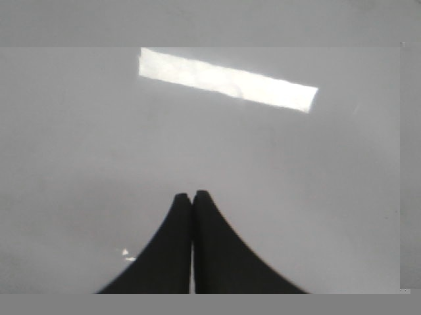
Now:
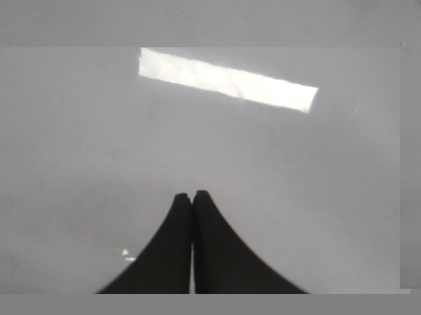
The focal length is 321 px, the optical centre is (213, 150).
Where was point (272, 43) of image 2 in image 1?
[289, 50]
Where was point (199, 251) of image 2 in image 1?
on the gripper
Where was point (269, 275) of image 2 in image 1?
on the gripper
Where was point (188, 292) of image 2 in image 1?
on the gripper
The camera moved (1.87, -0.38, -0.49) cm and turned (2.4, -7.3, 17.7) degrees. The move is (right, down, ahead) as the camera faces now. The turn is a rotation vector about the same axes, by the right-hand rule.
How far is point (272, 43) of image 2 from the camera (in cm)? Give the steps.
Same point in image 1: (289, 50)
Lens distortion: small
Without the rotation = (289, 50) rotated by (-2.4, 7.3, -17.7) degrees = (298, 36)
Disparity in x = 298 - 272 = 26 px
Pixels from centre = 298 - 213 = 85 px
Depth = (focal length * move right - pixels from centre * move ahead) / disparity = (321 * 1.87 - 85 * (-0.49)) / 26 = (600.27 - (-41.65)) / 26 = 641.92 / 26 = 24.7 cm
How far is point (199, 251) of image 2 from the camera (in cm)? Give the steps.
Same point in image 1: it moves with the camera, so can't triangulate
Estimated depth ≈ 8.8 cm
